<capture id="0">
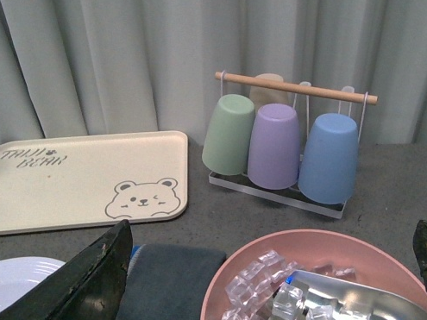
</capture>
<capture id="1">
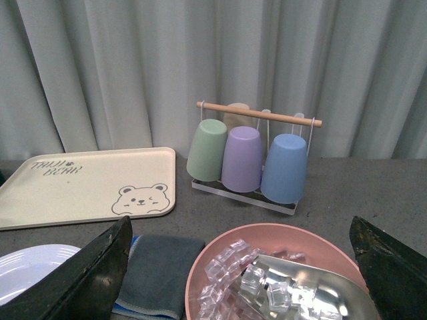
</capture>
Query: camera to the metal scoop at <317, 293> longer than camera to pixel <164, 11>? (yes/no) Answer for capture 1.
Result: No.
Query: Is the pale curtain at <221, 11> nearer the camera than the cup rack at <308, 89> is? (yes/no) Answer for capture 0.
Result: No.
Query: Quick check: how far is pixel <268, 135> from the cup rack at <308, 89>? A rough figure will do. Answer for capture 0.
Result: 101 mm.
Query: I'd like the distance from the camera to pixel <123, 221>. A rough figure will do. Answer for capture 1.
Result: 93 mm.
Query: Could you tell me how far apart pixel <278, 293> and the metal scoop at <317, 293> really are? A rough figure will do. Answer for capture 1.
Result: 41 mm.
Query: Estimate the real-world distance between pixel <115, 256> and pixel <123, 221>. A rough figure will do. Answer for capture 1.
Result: 12 mm.
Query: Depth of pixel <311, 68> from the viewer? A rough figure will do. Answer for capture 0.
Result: 666 mm.
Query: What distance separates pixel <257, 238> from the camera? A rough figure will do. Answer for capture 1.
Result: 360 mm.
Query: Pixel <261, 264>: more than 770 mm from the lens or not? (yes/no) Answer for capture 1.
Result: No.
